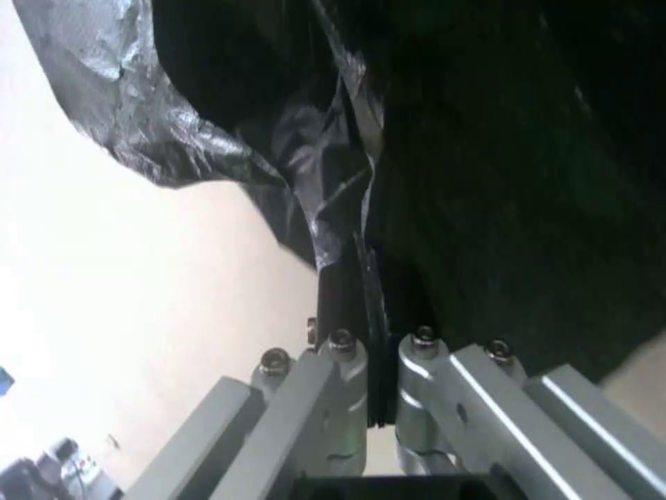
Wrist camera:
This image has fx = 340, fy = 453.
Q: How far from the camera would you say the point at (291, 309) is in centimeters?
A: 40.2cm
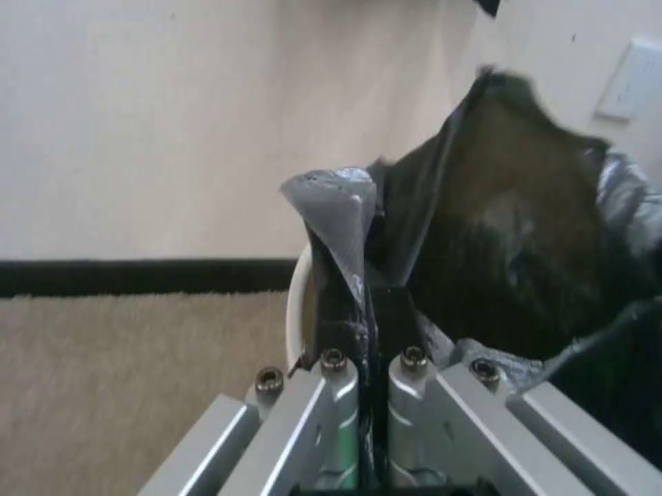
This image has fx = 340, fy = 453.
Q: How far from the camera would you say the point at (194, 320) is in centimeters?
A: 53.4cm
